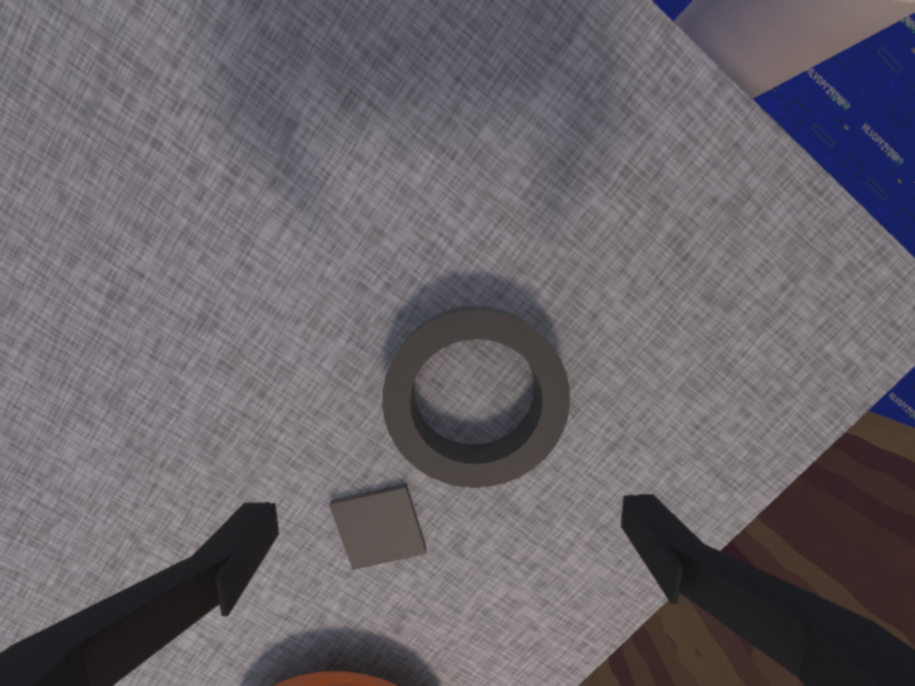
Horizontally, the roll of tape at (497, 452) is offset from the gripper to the right.
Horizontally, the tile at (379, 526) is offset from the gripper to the left.
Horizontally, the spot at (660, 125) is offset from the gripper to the right.
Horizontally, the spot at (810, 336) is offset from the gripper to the right.
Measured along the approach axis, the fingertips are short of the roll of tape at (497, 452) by 0.11 m.
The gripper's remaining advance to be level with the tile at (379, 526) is 0.12 m.
